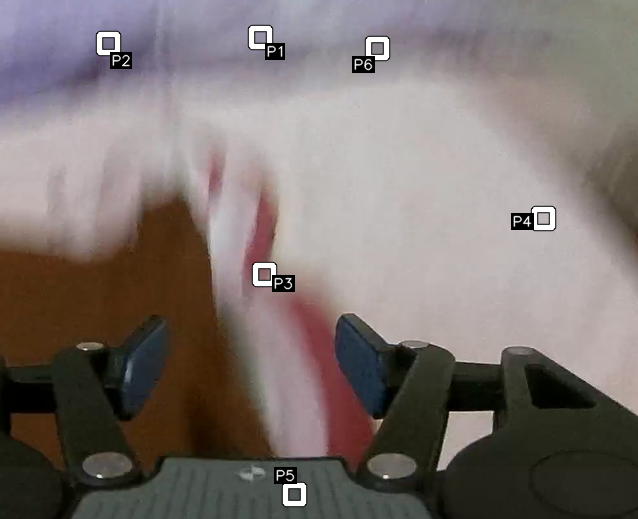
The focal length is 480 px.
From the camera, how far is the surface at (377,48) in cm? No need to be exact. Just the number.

55

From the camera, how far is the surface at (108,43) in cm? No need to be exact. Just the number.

50

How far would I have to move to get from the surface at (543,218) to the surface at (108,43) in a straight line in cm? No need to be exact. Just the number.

51

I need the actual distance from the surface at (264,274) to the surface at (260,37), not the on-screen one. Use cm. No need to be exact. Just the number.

34

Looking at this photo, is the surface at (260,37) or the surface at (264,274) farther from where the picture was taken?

surface at (260,37)

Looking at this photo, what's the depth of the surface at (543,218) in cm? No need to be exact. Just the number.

36

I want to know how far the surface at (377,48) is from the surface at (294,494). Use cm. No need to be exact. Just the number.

58

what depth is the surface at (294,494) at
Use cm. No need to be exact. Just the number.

6

